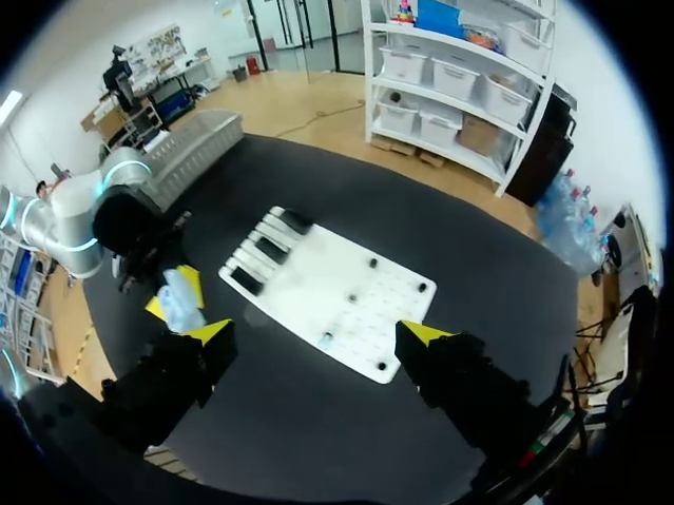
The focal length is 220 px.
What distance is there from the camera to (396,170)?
4.865ft

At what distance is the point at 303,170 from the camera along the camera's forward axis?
1.418 ft

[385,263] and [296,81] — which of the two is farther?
[296,81]

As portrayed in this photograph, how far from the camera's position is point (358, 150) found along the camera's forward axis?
5.293ft

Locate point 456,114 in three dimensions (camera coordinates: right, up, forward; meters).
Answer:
(0.861, 0.962, 1.187)

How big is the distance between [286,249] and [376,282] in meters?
0.143

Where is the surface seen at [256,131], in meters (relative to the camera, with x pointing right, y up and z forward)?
(-0.775, 1.194, 1.860)

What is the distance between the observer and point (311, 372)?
0.258 metres

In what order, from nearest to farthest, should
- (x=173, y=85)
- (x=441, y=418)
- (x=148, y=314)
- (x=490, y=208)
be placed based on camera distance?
(x=441, y=418) → (x=148, y=314) → (x=490, y=208) → (x=173, y=85)

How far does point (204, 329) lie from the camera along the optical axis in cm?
8.2

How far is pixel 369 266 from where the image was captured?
319 mm

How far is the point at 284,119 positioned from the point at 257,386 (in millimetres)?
2308

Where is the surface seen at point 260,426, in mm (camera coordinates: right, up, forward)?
(-99, -238, 220)

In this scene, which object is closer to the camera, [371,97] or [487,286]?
[487,286]

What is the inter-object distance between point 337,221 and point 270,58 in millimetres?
4360

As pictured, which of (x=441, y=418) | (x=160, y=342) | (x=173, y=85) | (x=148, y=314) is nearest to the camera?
(x=160, y=342)

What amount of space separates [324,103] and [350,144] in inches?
34.98

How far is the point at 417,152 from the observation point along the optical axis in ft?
5.115

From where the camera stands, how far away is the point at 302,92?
225.8cm

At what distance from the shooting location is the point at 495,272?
0.303m

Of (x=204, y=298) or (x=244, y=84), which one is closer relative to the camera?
(x=204, y=298)

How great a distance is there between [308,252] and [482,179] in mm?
1693

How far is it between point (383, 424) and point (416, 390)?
62 mm
